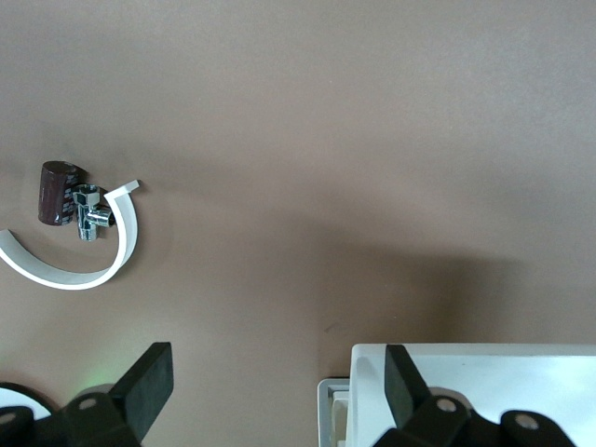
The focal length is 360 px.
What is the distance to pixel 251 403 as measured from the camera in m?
0.490

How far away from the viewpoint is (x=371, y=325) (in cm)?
42.6

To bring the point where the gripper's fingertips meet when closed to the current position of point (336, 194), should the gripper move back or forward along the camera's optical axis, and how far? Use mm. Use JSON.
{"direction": "forward", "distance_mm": 198}

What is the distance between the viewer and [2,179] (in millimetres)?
376

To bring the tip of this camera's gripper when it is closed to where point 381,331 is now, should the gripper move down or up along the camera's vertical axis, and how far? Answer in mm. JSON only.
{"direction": "down", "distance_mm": 62}

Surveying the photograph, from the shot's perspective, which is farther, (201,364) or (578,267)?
(201,364)

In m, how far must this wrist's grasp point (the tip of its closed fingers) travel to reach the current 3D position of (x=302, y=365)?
0.314

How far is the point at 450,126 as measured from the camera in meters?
0.329

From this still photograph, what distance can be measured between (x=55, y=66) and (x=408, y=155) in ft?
1.104

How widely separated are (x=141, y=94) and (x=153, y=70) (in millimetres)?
26

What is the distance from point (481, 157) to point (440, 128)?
51 millimetres

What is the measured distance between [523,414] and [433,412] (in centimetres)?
2.4

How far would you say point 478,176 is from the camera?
1.138 ft

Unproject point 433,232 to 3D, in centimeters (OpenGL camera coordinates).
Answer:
(13.7, -0.5, -37.3)

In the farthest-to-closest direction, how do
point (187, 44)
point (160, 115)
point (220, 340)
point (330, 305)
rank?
1. point (220, 340)
2. point (330, 305)
3. point (160, 115)
4. point (187, 44)

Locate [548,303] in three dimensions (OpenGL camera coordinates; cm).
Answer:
(27.8, -8.5, -40.1)

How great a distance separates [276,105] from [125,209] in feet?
0.605

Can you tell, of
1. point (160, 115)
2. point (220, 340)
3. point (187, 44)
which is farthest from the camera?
point (220, 340)

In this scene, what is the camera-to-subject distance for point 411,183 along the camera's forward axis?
35.3 centimetres

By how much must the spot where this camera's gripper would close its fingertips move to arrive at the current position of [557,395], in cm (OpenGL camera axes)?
(16.1, -3.6, -4.6)

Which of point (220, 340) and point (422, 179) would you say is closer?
point (422, 179)

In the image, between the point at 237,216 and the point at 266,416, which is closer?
the point at 237,216

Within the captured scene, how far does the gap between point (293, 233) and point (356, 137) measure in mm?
117

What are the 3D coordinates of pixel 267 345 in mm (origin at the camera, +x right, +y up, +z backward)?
(-41, -147, -447)

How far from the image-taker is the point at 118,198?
0.355m

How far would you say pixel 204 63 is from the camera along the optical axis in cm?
31.9

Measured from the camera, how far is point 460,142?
335 millimetres
